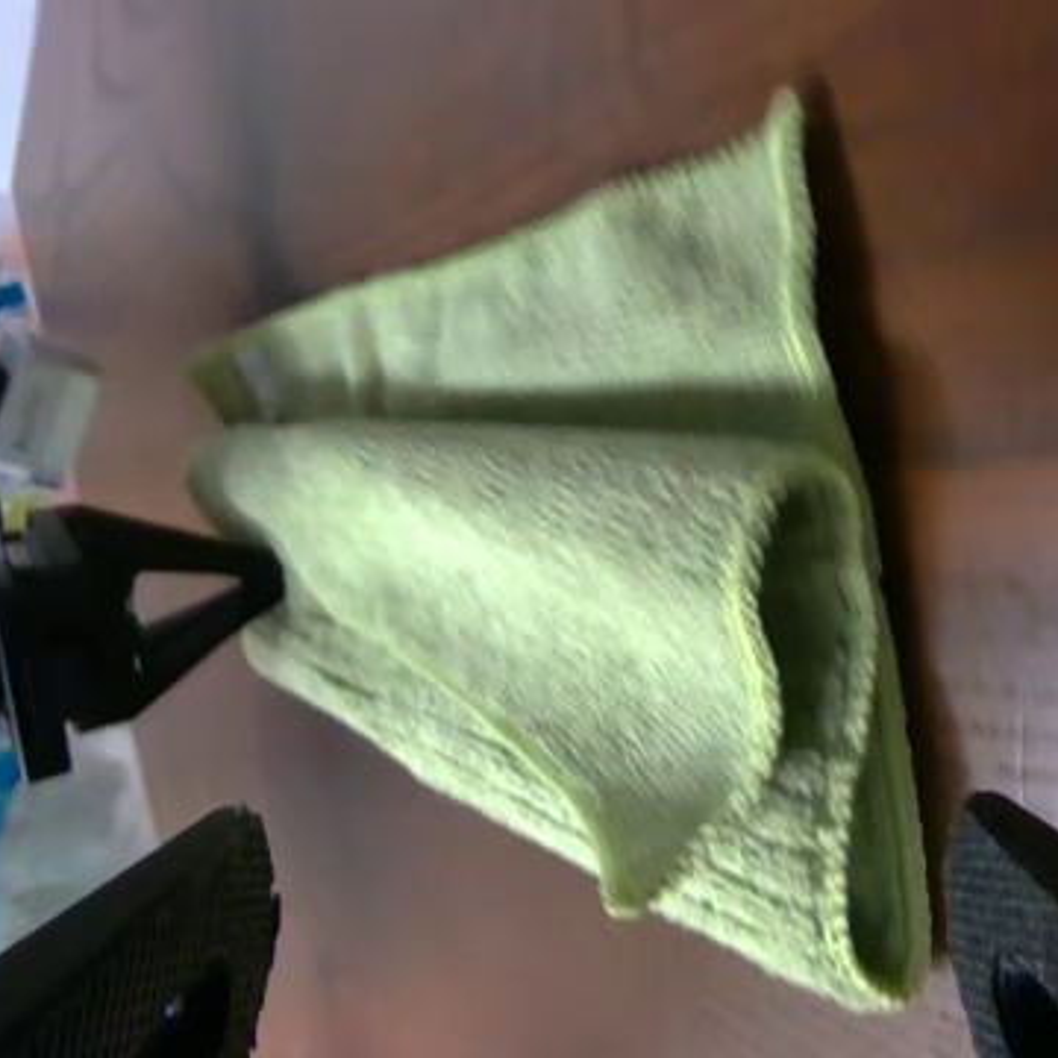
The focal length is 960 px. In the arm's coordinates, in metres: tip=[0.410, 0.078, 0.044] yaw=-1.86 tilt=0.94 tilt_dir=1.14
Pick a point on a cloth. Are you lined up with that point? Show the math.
Cloth: at (536, 468)
Spot straight below the gripper: (938, 708)
Error right in the image ≈ -0.066 m
Error up in the image ≈ 0.022 m
Image right, in the arm's axes = (cos(yaw), sin(yaw)) = (cos(-1.86), sin(-1.86)) = (-0.285, -0.958)
Image up, in the arm's axes = (-sin(yaw), cos(yaw)) = (0.958, -0.285)
Move = error right × image right + error up × image up = -0.066 × (-0.285, -0.958) + 0.022 × (0.958, -0.285) = (0.040, 0.057) m
Target = tip + move = (0.410, 0.078) + (0.040, 0.057) = (0.450, 0.135) m
Length of the move = √(0.040² + 0.057²) = 0.070 m
Lined up (within 0.02 m)? 0.070 ≥ 0.02, so no
